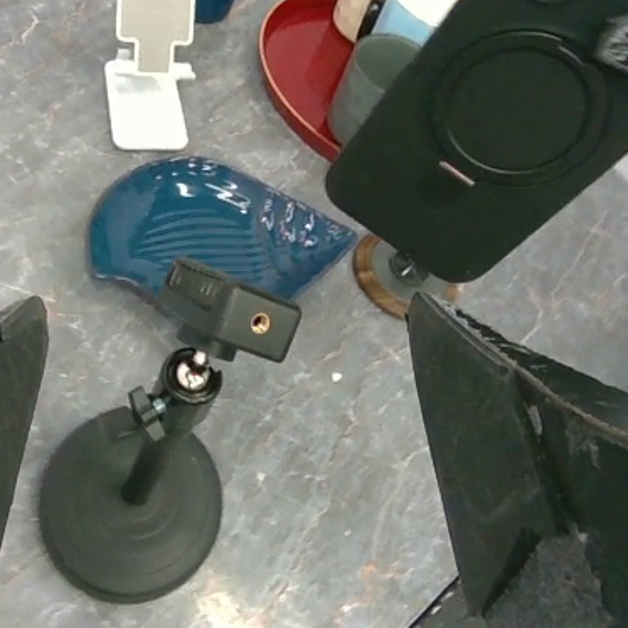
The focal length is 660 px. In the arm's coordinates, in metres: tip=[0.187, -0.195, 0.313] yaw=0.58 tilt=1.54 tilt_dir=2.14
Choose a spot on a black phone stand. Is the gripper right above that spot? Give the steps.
Black phone stand: at (130, 500)
Where the gripper would land: (113, 566)
Offset right in the image: about 0.006 m
Offset up in the image: about 0.034 m
Image right, in the arm's axes = (cos(yaw), sin(yaw)) = (cos(0.58), sin(0.58)) = (0.836, 0.548)
Image up, in the arm's axes = (-sin(yaw), cos(yaw)) = (-0.548, 0.836)
Move = offset right * image right + offset up * image up = 0.006 * (0.836, 0.548) + 0.034 * (-0.548, 0.836) = (-0.014, 0.032) m
Target = tip + move = (0.187, -0.195) + (-0.014, 0.032) = (0.173, -0.163) m
Distance to move = sqrt((-0.014)^2 + 0.032^2) = 0.035 m
Lined up (within 0.02 m)? 0.035 >= 0.02, so no
